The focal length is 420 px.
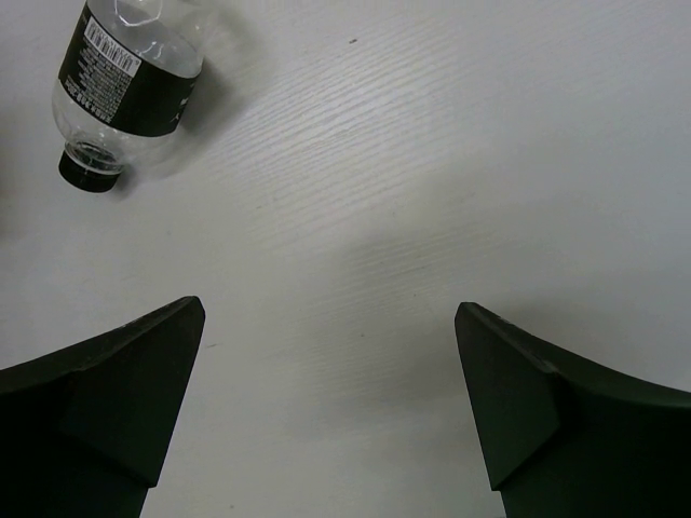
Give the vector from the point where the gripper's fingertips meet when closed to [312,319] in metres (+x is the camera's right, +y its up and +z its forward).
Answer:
(-0.015, -0.018, 0.119)

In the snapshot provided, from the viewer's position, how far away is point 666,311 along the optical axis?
0.224m

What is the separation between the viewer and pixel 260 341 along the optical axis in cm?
27.8

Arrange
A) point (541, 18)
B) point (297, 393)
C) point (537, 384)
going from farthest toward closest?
1. point (297, 393)
2. point (541, 18)
3. point (537, 384)

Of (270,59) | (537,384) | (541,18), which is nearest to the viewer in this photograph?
(537,384)

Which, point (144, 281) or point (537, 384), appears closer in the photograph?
point (537, 384)

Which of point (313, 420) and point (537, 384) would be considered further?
point (313, 420)

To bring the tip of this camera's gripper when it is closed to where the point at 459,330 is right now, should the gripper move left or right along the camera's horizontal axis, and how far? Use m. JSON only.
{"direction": "right", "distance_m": 0.046}

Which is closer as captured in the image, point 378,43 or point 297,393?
point 378,43

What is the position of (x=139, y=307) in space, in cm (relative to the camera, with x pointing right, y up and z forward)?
(-14.4, -2.9, 29.4)

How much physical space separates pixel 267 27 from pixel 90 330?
242mm

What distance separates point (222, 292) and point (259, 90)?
0.426ft

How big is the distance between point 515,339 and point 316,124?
0.614 ft

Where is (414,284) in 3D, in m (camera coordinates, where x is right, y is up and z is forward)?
(0.041, -0.011, 0.251)

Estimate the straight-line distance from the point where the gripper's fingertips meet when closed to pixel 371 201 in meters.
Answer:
0.116

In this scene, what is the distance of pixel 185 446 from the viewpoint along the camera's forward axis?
0.303 metres

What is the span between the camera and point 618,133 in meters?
0.218

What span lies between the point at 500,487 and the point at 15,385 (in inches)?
4.31

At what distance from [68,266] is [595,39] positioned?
35.8 cm

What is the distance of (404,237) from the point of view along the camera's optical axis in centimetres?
24.9

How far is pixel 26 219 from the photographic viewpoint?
0.994 feet

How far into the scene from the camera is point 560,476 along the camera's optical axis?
7.8cm

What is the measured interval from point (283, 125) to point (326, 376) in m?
0.158

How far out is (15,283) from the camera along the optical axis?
12.34 inches

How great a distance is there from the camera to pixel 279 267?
0.268m

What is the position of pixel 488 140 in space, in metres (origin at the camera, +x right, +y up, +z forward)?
(0.079, 0.069, 0.232)

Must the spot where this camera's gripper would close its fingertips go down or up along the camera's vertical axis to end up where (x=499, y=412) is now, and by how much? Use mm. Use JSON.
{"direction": "down", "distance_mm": 22}
